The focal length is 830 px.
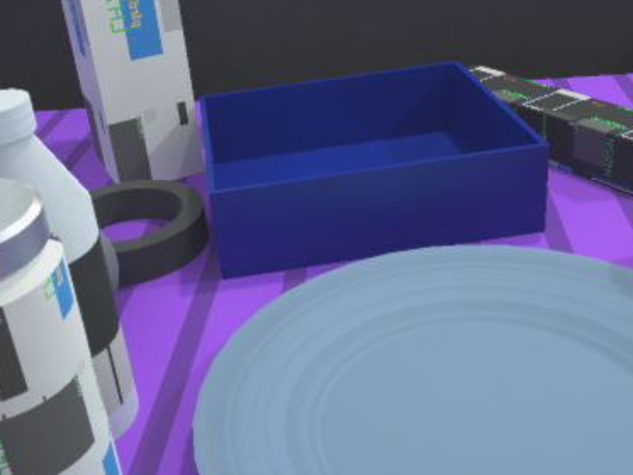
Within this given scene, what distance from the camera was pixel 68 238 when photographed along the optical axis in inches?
12.96

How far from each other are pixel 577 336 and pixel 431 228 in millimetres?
120

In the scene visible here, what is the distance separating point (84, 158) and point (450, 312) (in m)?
0.380

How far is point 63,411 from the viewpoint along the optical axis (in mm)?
270

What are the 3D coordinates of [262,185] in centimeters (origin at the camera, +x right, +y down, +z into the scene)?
(-3.1, -3.0, 47.1)

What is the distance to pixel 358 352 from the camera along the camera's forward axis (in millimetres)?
415

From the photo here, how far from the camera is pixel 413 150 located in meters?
0.634

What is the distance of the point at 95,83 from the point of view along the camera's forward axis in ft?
1.917

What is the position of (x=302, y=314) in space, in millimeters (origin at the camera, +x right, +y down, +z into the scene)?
(-7, 40, 429)

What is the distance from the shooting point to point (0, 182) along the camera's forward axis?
273mm

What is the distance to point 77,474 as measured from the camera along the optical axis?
0.282 metres

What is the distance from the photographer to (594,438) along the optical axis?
352 mm

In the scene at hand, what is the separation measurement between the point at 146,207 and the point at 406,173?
194 mm

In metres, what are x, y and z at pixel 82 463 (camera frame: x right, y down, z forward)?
(-0.081, 0.078, 0.283)

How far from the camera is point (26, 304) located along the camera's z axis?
0.813ft
